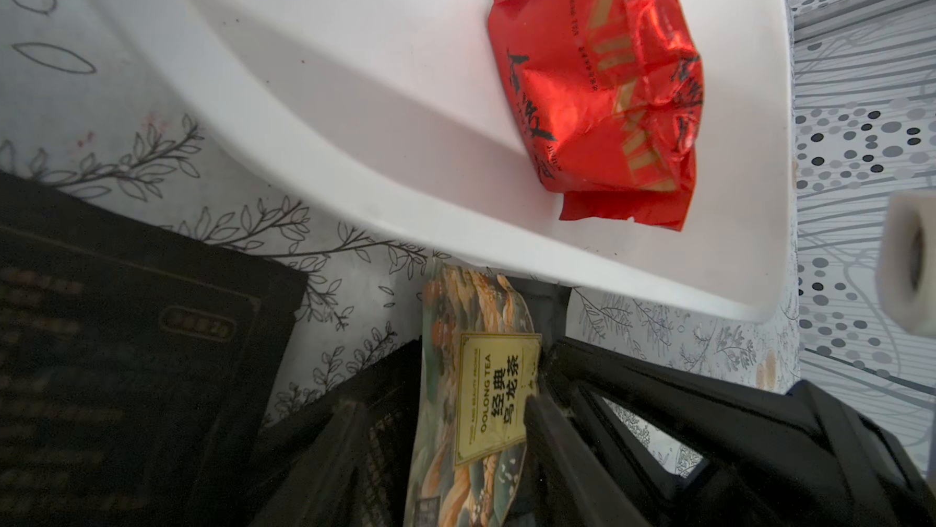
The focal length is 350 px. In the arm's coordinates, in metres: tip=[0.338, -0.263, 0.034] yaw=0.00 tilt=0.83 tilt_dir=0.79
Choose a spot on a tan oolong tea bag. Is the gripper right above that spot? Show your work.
Tan oolong tea bag: pixel (475, 389)
Spot straight below the gripper: (419, 402)
Error right in the image ~ 0.022 m
Error up in the image ~ -0.001 m
Image right, in the arm's axes = (cos(yaw), sin(yaw)) = (cos(0.00), sin(0.00)) = (1.000, 0.000)
Image up, in the arm's axes = (-sin(yaw), cos(yaw)) = (0.000, 1.000)
Move = error right * image right + error up * image up = 0.022 * (1.000, 0.000) + (-0.001) * (0.000, 1.000) = (0.022, -0.001) m
New position = tip + move = (0.338, -0.263) + (0.022, -0.001) = (0.360, -0.264) m
Length of the move = sqrt(0.022**2 + (-0.001)**2) = 0.022 m
Lined up (within 0.02 m)? 0.022 >= 0.02, so no
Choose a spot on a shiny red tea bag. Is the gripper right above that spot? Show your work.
Shiny red tea bag: pixel (600, 79)
Spot straight below the gripper: (419, 402)
Error right in the image ~ 0.045 m
Error up in the image ~ 0.092 m
Image right, in the arm's axes = (cos(yaw), sin(yaw)) = (cos(0.00), sin(0.00)) = (1.000, 0.000)
Image up, in the arm's axes = (-sin(yaw), cos(yaw)) = (0.000, 1.000)
Move = error right * image right + error up * image up = 0.045 * (1.000, 0.000) + 0.092 * (0.000, 1.000) = (0.045, 0.092) m
New position = tip + move = (0.338, -0.263) + (0.045, 0.092) = (0.383, -0.171) m
Length of the move = sqrt(0.045**2 + 0.092**2) = 0.102 m
Lined up (within 0.02 m)? 0.102 >= 0.02, so no
